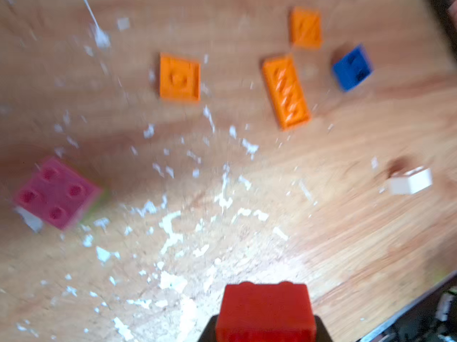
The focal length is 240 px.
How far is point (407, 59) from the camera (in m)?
0.33
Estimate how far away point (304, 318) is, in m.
0.08
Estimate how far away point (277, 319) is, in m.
0.08
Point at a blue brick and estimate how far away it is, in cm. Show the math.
Pixel: (351, 69)
Edges: (344, 56), (362, 81)
Size in the image = sqrt((362 - 344)^2 + (81 - 56)^2) = 31 px
Actual size ≈ 3.2 cm
Depth = focal length * actual size / size in the image = 240 * 3.2 / 31 = 24.8 cm
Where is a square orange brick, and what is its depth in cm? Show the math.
Pixel: (181, 71)
Edges: (179, 100), (180, 58)
Size in the image = sqrt((180 - 179)^2 + (100 - 58)^2) = 42 px
Actual size ≈ 3.4 cm
Depth = focal length * actual size / size in the image = 240 * 3.4 / 42 = 19.4 cm
